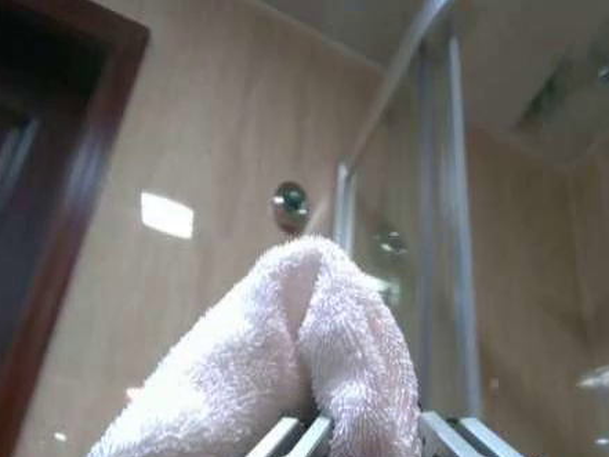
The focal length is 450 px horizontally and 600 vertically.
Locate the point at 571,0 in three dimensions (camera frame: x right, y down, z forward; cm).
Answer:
(70.2, -45.0, 113.7)

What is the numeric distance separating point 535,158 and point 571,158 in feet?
0.395

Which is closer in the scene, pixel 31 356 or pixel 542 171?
pixel 31 356

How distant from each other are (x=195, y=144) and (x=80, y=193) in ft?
0.859

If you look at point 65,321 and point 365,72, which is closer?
point 65,321

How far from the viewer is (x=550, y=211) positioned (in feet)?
4.700

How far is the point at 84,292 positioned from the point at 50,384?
14.0cm

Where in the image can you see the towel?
[254,421]

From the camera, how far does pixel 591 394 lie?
118.2 cm

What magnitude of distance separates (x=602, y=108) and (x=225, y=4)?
1158 millimetres

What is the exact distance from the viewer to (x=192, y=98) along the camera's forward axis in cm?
115.3

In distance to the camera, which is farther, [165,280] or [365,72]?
[365,72]

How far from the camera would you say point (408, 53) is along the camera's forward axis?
2.960ft

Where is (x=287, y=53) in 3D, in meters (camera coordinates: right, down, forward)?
(-0.042, -0.374, 1.312)

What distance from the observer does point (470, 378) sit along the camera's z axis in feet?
1.780

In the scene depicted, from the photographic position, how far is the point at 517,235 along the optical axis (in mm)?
1342

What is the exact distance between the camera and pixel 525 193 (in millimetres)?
1430

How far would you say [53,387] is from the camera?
0.825 metres
